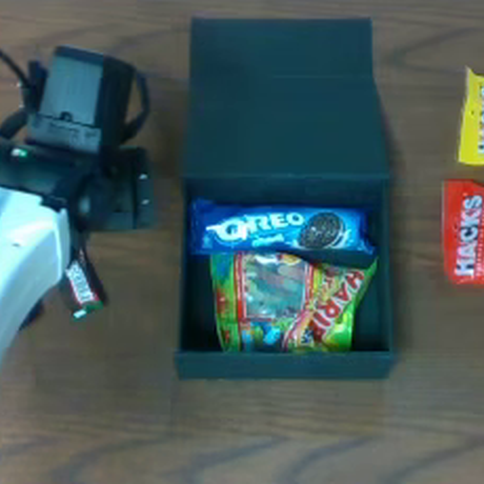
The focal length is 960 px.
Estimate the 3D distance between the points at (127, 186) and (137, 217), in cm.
3.5
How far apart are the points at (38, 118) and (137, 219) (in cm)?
17.4
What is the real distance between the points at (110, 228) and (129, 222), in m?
0.016
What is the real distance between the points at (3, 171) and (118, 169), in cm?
19.8
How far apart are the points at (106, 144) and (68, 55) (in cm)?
6.4
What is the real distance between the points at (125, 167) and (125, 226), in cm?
4.7
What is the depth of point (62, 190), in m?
0.577
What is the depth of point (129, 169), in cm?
77.6
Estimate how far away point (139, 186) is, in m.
0.800
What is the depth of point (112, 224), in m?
0.780
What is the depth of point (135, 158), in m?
0.802
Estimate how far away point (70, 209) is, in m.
0.580
